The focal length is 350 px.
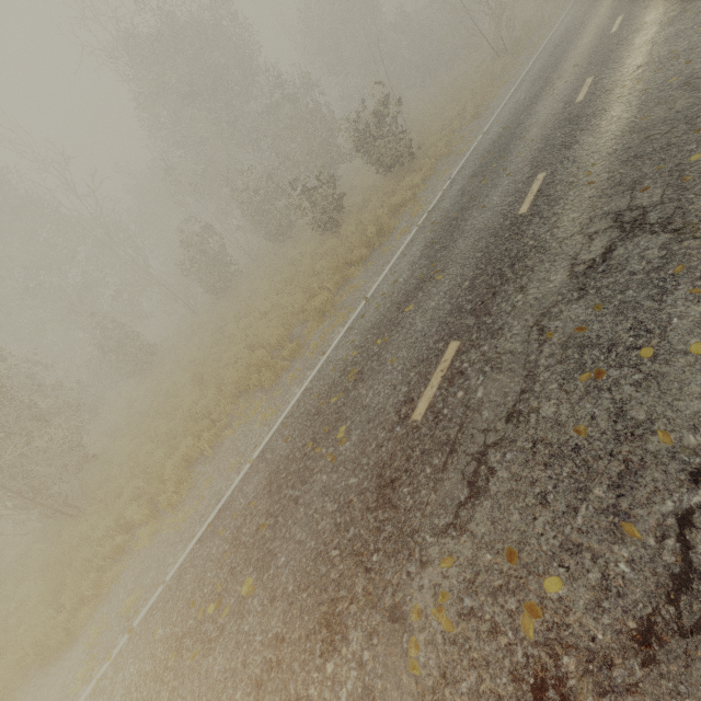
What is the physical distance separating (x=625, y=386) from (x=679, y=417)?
527 millimetres

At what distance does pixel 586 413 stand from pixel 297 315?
9.62 m

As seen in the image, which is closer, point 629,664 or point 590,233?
point 629,664

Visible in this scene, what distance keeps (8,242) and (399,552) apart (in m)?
31.7

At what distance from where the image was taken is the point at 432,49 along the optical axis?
109 ft

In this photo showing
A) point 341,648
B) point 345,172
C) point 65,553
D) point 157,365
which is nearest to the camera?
point 341,648

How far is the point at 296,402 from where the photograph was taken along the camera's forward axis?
305 inches

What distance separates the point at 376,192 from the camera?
57.0 ft

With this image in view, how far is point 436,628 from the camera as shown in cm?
313

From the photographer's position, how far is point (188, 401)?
11.8 metres

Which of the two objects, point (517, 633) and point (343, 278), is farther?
point (343, 278)

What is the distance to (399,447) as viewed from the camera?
4828 mm

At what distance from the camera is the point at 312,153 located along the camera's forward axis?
78.4 feet

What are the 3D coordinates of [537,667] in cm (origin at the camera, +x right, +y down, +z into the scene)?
(138, 235, 260)

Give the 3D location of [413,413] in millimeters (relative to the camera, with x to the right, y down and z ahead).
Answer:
(917, 917, 5105)

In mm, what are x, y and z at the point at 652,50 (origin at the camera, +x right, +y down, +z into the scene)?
(7379, -7325, 8570)

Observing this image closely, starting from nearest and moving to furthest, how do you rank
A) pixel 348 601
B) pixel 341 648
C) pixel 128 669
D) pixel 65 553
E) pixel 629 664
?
1. pixel 629 664
2. pixel 341 648
3. pixel 348 601
4. pixel 128 669
5. pixel 65 553

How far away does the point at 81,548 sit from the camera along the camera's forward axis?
29.4ft

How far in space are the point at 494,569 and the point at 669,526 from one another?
1.40 m

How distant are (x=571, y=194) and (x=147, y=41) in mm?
24314

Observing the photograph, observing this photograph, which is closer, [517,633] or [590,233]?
[517,633]

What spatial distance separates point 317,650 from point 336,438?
2.74m

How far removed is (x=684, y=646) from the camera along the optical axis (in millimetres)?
2275
